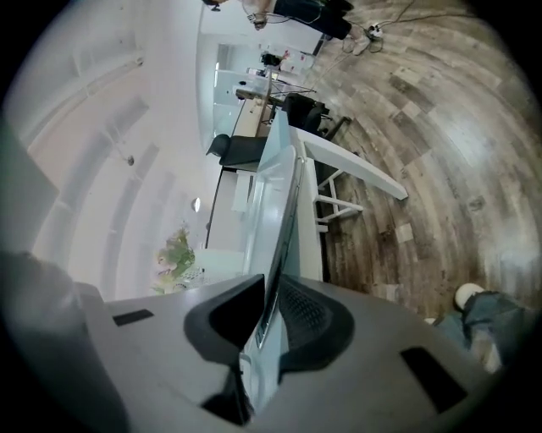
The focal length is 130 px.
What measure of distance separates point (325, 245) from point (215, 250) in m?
0.974

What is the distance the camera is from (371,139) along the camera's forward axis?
0.696 metres

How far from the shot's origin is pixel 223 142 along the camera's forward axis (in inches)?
39.01

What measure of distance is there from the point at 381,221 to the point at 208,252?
912mm

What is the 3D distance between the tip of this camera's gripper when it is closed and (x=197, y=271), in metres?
0.373

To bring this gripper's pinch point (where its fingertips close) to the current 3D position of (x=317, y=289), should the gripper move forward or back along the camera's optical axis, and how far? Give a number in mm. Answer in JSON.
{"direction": "back", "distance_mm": 31}

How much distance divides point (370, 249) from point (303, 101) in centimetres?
106.9

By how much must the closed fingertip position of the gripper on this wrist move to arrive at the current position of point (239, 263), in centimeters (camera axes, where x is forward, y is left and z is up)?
(29.0, 10.1, -10.8)

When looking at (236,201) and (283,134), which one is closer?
(283,134)

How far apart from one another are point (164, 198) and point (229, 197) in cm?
393.8

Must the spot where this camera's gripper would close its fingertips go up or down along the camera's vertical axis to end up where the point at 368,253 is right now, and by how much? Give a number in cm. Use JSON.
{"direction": "down", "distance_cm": 19.6}

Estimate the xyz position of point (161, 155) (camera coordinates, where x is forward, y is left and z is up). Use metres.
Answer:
(2.927, 3.345, 1.795)

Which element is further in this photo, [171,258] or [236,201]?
[236,201]

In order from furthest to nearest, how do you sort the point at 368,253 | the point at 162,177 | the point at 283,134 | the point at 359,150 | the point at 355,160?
the point at 162,177
the point at 359,150
the point at 368,253
the point at 355,160
the point at 283,134

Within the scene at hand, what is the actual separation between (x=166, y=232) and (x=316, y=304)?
4992 millimetres

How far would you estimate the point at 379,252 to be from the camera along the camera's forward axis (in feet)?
2.028

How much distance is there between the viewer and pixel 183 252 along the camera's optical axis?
33.4cm

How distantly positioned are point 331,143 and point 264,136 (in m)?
1.117

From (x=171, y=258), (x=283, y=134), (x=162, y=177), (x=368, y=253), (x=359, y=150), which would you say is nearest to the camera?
(x=283, y=134)

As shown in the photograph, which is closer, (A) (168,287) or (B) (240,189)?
(A) (168,287)

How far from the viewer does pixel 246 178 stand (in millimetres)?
1005

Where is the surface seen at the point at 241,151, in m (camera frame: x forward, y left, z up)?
(0.977, 0.251, 0.519)

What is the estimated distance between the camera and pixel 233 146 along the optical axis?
1.008 metres

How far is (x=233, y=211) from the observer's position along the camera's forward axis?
981 mm

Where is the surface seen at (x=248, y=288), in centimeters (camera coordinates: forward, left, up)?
(8.4, 1.7, -5.4)

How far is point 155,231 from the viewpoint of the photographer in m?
3.011

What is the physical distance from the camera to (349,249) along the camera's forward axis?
2.742 feet
